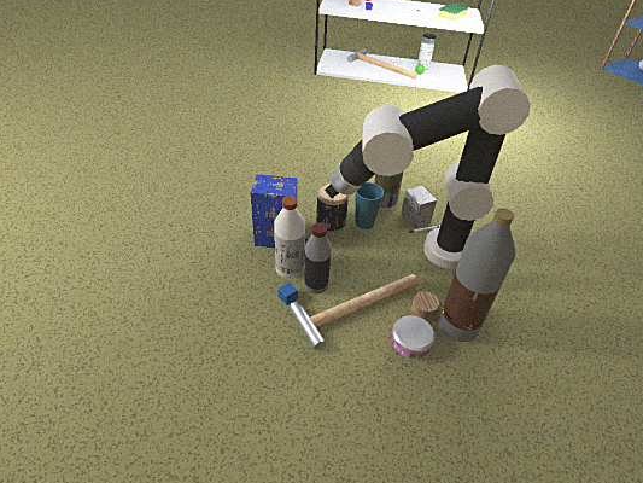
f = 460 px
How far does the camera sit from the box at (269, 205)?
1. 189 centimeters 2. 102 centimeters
2.
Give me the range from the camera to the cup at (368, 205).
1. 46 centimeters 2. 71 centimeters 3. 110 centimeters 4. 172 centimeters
3.
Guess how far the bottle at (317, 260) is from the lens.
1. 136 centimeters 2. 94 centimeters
2.
